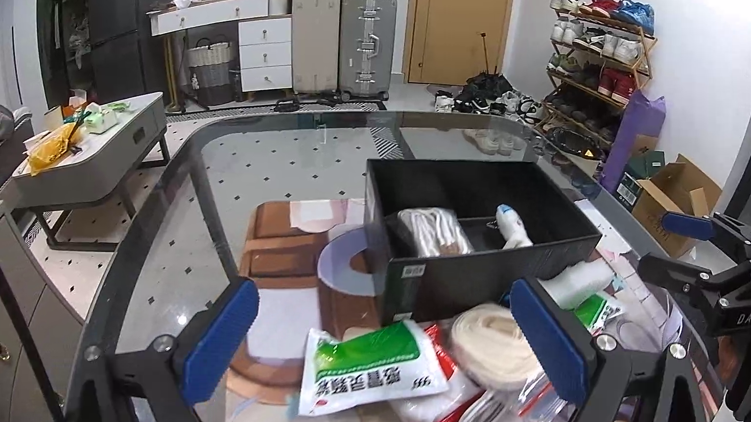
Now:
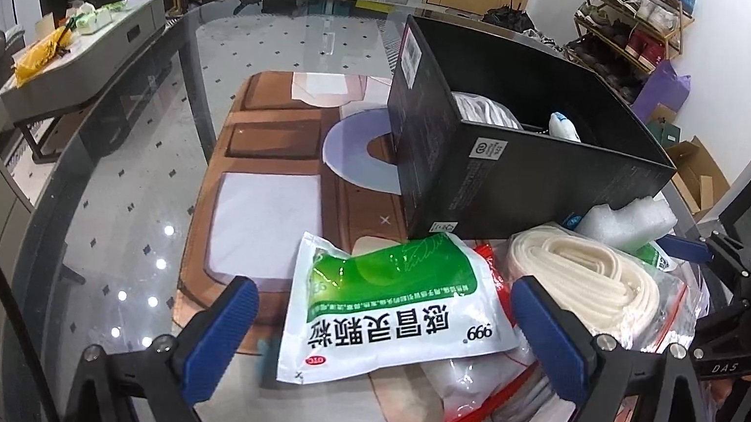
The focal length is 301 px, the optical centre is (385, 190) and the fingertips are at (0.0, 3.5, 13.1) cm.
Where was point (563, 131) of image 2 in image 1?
[506, 221]
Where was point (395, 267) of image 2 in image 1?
[367, 346]
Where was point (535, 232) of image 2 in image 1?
[472, 312]
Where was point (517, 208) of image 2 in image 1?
[453, 298]
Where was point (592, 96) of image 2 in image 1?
[530, 183]
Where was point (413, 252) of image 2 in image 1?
[378, 336]
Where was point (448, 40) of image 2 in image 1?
[395, 173]
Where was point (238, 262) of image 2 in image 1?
[268, 348]
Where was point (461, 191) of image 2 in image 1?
[406, 295]
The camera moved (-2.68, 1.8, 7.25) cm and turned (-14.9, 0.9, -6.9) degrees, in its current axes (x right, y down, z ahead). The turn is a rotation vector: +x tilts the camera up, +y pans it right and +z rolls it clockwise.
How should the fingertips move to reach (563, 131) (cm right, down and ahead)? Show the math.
In image 1: (506, 221)
Lens distortion: too large to triangulate
Depth by eye ≈ 20.2 cm
Right of the camera ≈ 13.9 cm
Down from the camera ≈ -4.6 cm
From the fingertips = (right, down, depth) - fingertips = (13.9, -4.6, 20.2) - (0.0, 3.5, 13.1) = (13.9, -8.1, 7.1) cm
Between the fingers? no
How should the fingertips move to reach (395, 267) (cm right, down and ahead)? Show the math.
In image 1: (367, 346)
Lens distortion: too large to triangulate
Depth by eye ≈ 11.3 cm
Right of the camera = (x - centre x) · depth / focal length = (395 - 385) · 11.3 / 301 = 0.4 cm
Down from the camera = (y - centre y) · depth / focal length = (267 - 190) · 11.3 / 301 = 2.9 cm
From the fingertips = (right, down, depth) - fingertips = (0.4, 2.9, 11.3) - (0.0, 3.5, 13.1) = (0.4, -0.6, -1.8) cm
Between the fingers? yes
